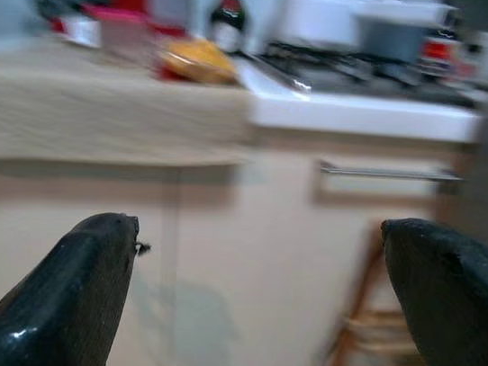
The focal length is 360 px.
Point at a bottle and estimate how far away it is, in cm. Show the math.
Pixel: (229, 17)
Endpoints: (212, 12), (245, 18)
Apparent size = √((245 - 212)² + (18 - 12)²) = 34 px
Real size ≈ 7.4 cm
Distance = focal length × real size / apparent size = 360 × 7.4 / 34 = 78.4 cm
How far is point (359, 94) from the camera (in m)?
0.49
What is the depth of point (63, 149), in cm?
40.0
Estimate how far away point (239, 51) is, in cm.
84.5
